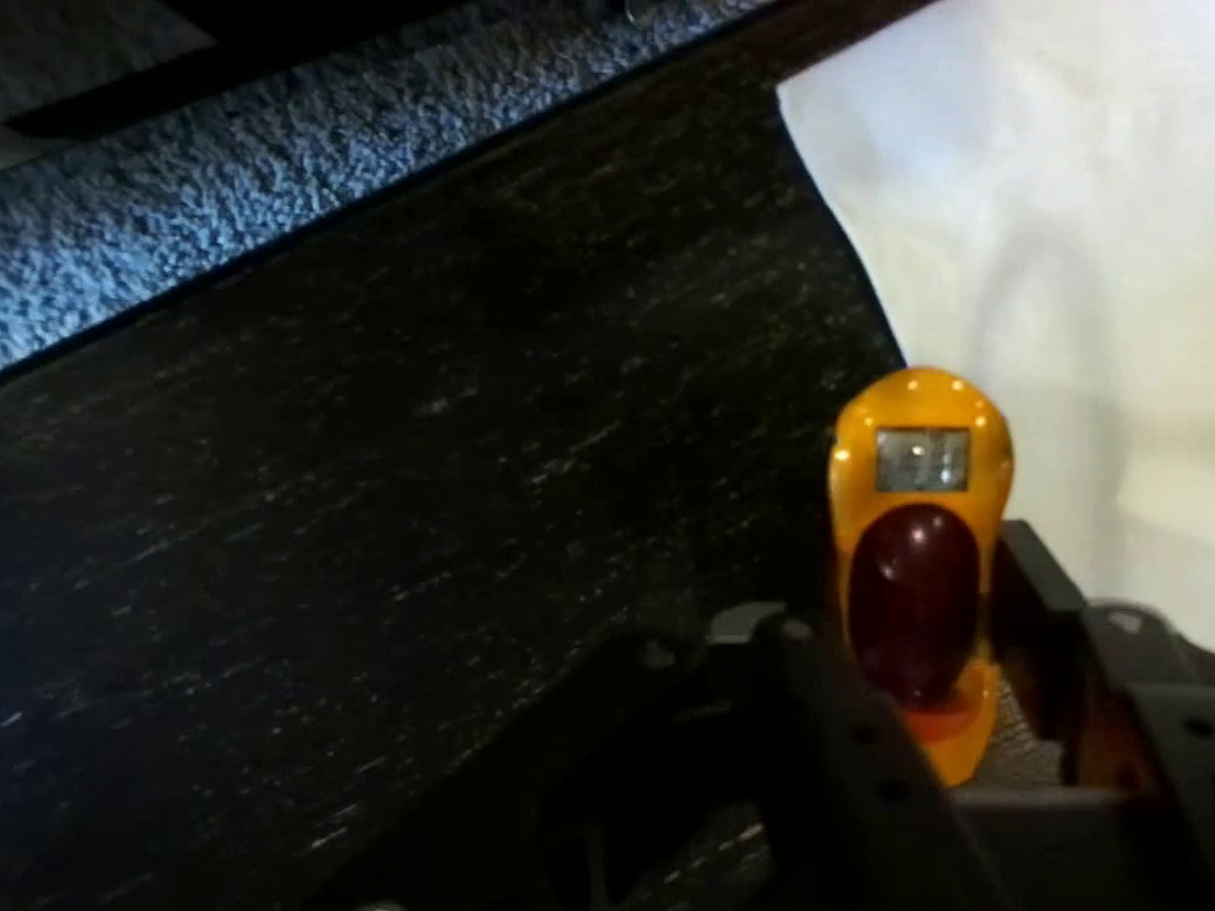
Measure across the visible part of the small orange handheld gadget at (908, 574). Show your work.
Actual size ≈ 2.5 cm
Edges: (835, 571), (990, 579)
Size in the image = sqrt((990 - 835)^2 + (579 - 571)^2) = 155 px
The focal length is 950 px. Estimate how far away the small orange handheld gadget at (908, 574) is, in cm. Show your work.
Depth = focal length * actual size / size in the image = 950 * 2.5 / 155 = 15.3 cm
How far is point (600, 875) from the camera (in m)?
0.105
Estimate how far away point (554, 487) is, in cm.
19.2
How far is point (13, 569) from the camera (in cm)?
18.5
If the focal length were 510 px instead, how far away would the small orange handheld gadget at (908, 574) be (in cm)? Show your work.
Depth = focal length * actual size / size in the image = 510 * 2.5 / 155 = 8.2 cm
